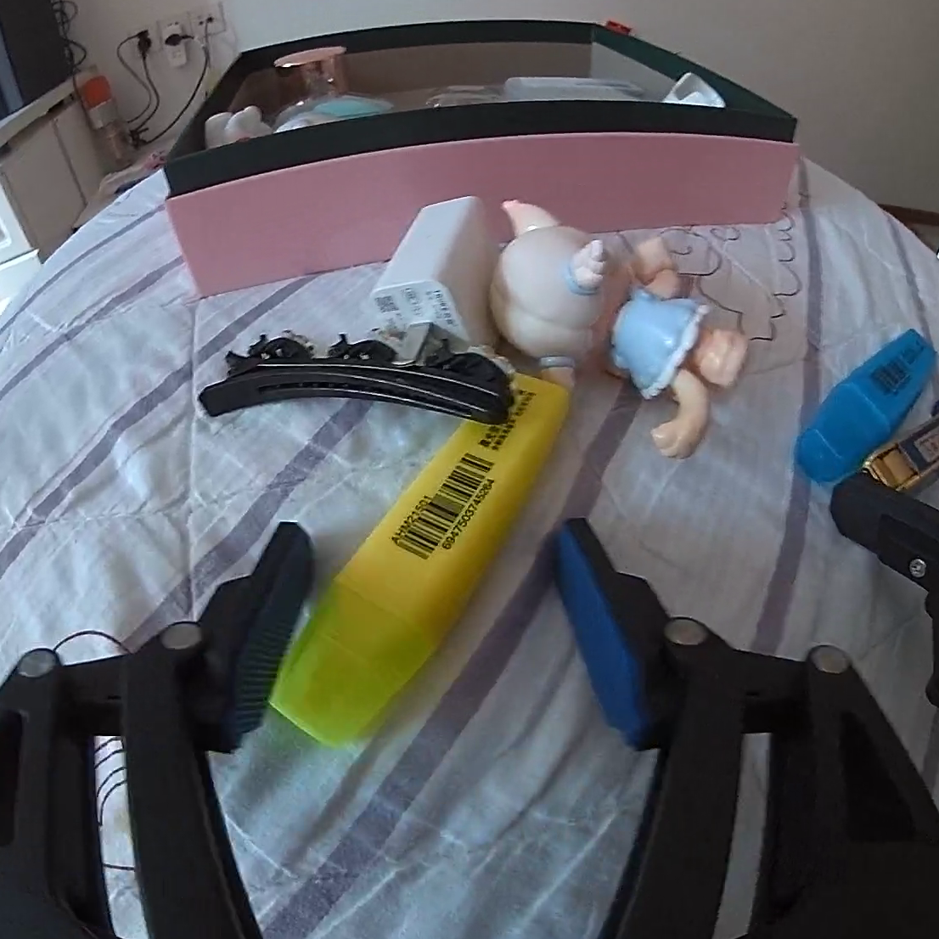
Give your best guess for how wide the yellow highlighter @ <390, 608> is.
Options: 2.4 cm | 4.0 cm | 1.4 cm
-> 2.4 cm
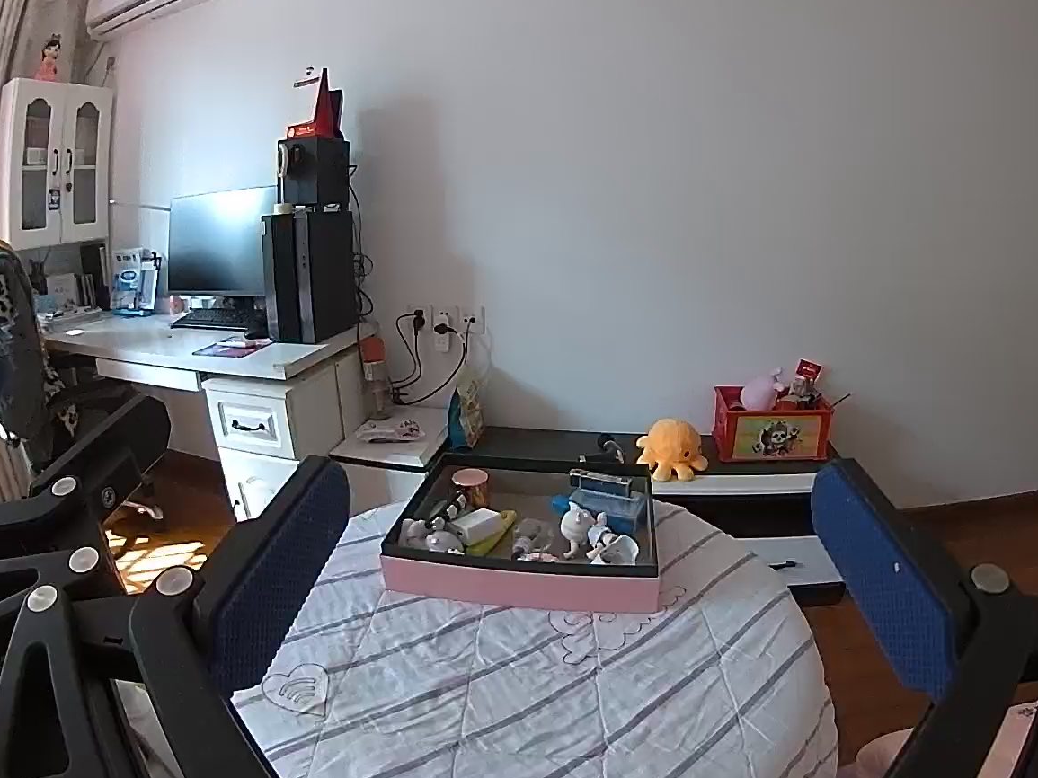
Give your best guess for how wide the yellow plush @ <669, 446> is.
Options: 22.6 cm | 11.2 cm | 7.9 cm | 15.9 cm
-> 15.9 cm
